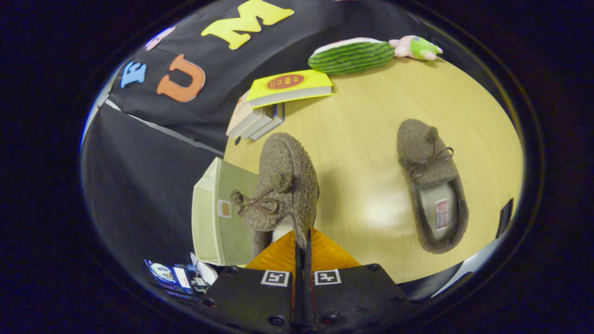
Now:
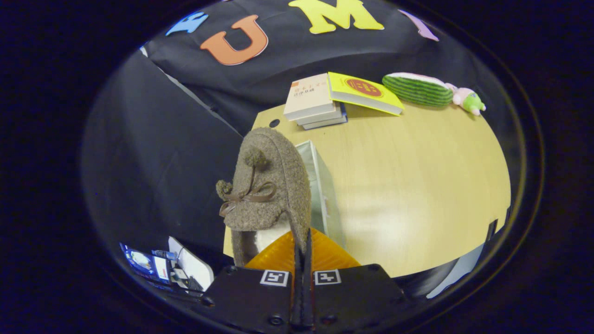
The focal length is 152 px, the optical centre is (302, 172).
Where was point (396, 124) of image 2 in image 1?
[328, 105]
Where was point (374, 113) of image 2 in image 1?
[307, 102]
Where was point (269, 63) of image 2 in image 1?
[213, 90]
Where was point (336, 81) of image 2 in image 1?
[255, 89]
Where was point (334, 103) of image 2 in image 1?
[257, 110]
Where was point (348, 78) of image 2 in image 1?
[272, 78]
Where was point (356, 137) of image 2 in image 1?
[289, 134]
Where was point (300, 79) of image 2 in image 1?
[243, 94]
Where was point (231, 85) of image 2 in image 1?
[197, 117]
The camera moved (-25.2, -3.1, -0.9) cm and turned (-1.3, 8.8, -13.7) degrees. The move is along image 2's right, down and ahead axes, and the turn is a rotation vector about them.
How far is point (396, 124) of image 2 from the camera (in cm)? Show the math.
Match in image 1: (328, 105)
Lens distortion: too large to triangulate
Estimated depth ≈ 42.1 cm
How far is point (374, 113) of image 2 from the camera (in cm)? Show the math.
Match in image 1: (307, 102)
Lens distortion: too large to triangulate
Estimated depth ≈ 47.8 cm
